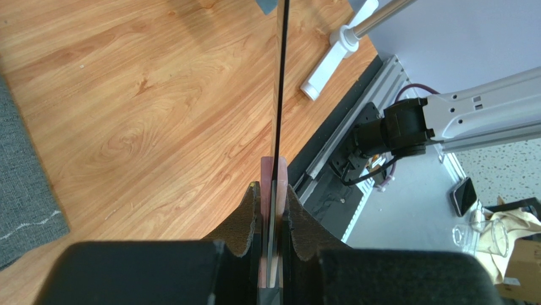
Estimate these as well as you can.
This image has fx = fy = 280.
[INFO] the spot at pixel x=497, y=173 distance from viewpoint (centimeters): 194.4
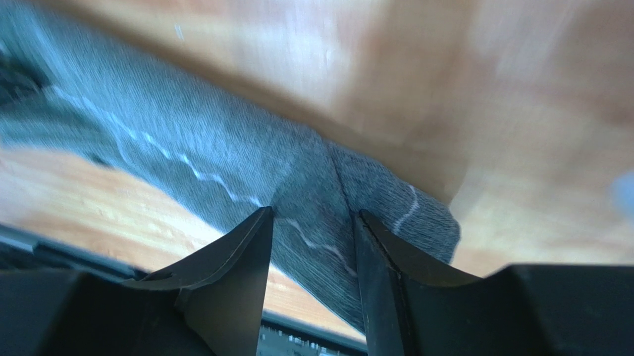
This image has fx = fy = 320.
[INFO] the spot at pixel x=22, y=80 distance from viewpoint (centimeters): 16.1
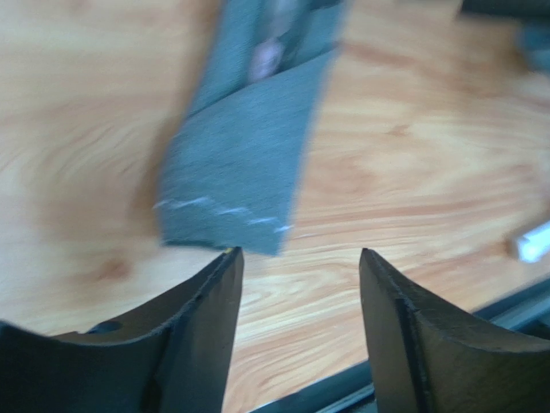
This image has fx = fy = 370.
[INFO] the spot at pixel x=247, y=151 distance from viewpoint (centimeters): 22.6
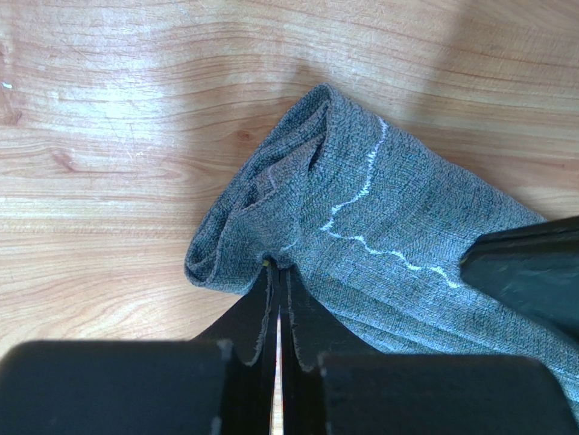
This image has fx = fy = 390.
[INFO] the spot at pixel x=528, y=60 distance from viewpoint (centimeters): 13.8
